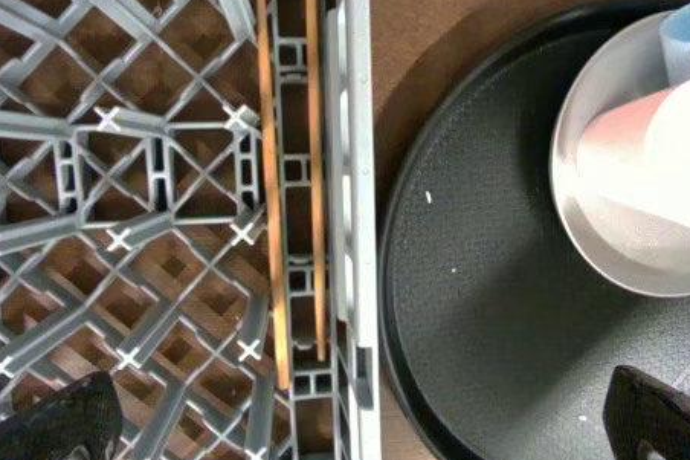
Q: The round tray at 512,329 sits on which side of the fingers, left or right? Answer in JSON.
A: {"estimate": "right"}
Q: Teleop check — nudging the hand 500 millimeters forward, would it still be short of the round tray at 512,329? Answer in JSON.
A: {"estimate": false}
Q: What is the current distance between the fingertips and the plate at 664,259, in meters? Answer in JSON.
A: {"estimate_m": 0.329}
